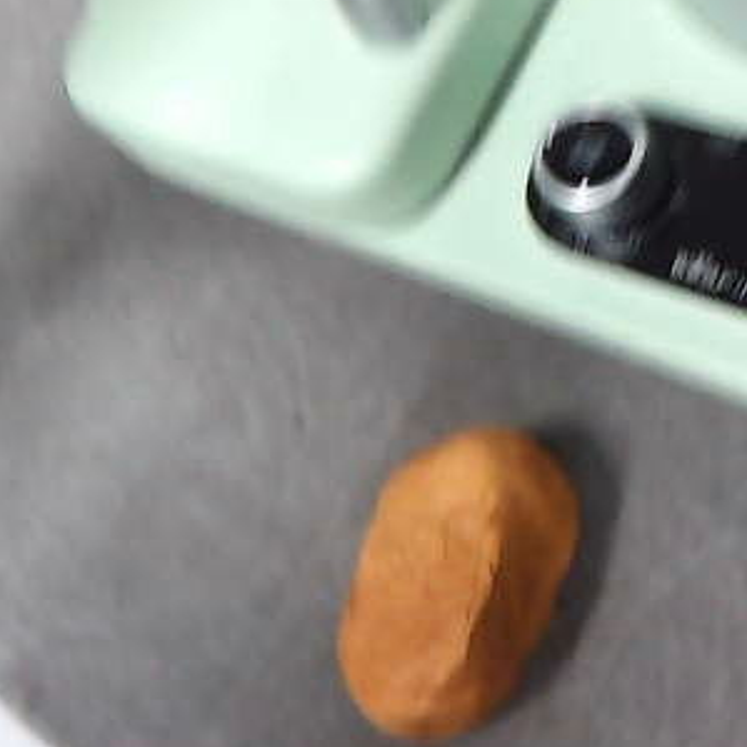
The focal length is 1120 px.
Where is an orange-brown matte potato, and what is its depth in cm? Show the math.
Pixel: (468, 545)
Edges: (402, 735), (509, 431)
Span in pixels = √((509 - 402)² + (735 - 431)²) = 322 px
Physical span ≈ 8.9 cm
Depth = focal length × physical span / span in pixels = 1120 × 8.9 / 322 = 31.0 cm
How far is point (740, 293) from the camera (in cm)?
29.4
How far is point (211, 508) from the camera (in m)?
0.41
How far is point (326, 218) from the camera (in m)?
0.37
